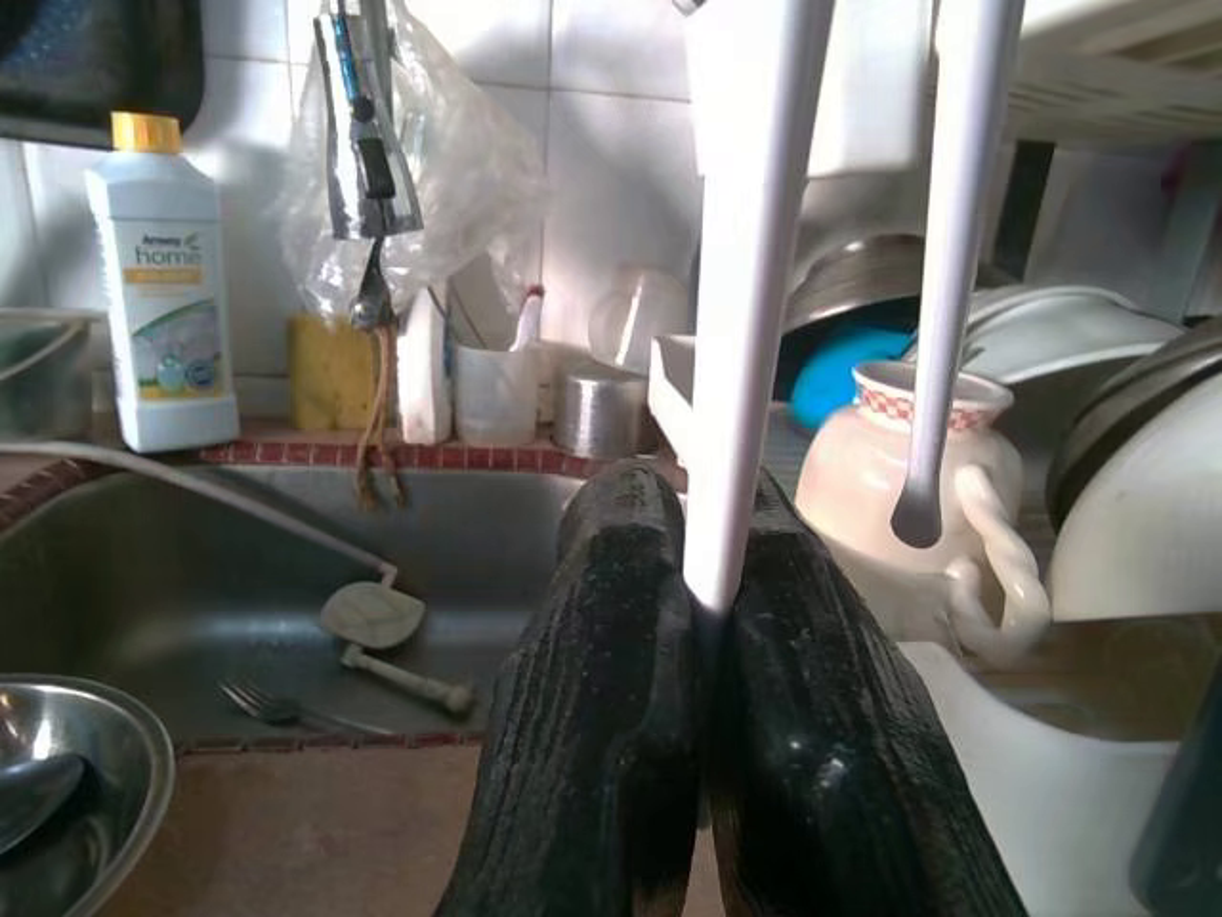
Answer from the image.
### If the photo were flipped upside down, which of the white bottle at (155, 205) or the spoon at (35, 788) would end up nearer the bottom edge?
The white bottle.

### Would a camera move just long enough to touch the white bottle at (155, 205) be too short to touch the spoon at (35, 788)?
No.

### If the spoon at (35, 788) is the target, which direction of camera turn would correct the aim, right or left?
Left.

### Suppose you stand behind the camera facing the same way. Which shoulder, left or right, is the white bottle at (155, 205) farther from?
Right.

### If the two were slid sideways, each keeping its distance from the camera, until they overlapped in the picture, which of the white bottle at (155, 205) or the spoon at (35, 788) would be partly hidden?
The white bottle.

